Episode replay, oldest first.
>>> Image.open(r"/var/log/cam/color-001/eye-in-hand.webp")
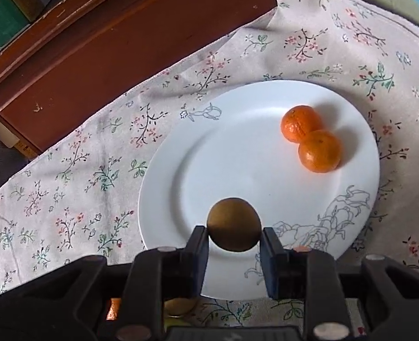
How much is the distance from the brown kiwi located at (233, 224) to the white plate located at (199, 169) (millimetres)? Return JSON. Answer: {"result_mm": 165}
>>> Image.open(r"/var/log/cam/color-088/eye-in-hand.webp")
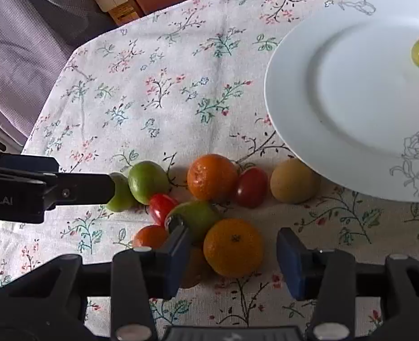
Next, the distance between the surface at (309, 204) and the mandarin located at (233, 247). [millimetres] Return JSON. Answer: {"result_mm": 55}
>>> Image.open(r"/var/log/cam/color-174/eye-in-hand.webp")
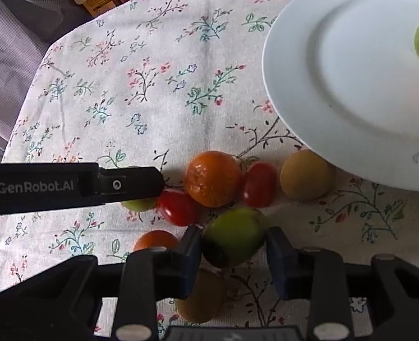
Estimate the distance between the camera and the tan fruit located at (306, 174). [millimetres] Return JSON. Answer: {"result_mm": 167}
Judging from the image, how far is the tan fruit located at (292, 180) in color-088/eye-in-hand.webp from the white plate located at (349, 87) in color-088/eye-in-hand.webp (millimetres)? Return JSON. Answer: {"result_mm": 90}
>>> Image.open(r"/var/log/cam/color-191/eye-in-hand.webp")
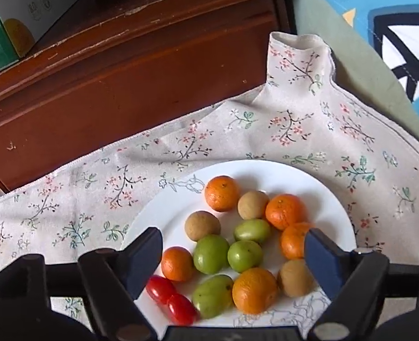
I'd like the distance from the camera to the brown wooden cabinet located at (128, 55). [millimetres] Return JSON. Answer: {"result_mm": 349}
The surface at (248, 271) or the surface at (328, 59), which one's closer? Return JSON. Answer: {"result": "surface at (248, 271)"}
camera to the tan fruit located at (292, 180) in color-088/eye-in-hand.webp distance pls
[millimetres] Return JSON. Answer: {"result_mm": 190}
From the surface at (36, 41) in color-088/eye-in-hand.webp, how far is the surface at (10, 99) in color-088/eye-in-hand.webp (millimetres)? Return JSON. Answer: {"result_mm": 154}
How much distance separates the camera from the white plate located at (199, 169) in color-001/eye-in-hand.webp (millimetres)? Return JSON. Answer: {"result_mm": 306}
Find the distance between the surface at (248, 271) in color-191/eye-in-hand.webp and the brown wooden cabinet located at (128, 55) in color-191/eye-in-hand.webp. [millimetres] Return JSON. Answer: {"result_mm": 258}
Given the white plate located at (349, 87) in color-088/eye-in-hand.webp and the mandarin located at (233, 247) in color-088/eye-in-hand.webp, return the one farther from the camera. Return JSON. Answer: {"result": "white plate"}
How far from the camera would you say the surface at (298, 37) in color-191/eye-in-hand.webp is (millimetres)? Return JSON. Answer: {"result_mm": 314}
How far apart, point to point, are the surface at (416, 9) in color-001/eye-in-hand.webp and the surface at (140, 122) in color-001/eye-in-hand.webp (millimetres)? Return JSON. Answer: {"result_mm": 310}
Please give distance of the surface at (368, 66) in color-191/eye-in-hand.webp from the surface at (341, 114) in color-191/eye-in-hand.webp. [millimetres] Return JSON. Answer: {"result_mm": 58}
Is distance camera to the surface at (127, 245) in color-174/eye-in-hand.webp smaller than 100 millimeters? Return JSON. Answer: {"result": false}
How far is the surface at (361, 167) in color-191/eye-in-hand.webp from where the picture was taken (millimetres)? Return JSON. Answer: {"result_mm": 301}
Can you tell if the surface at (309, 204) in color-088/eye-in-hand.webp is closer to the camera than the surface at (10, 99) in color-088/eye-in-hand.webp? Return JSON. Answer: {"result": true}
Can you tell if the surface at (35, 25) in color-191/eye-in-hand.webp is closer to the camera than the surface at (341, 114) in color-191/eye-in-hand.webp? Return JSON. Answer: {"result": false}
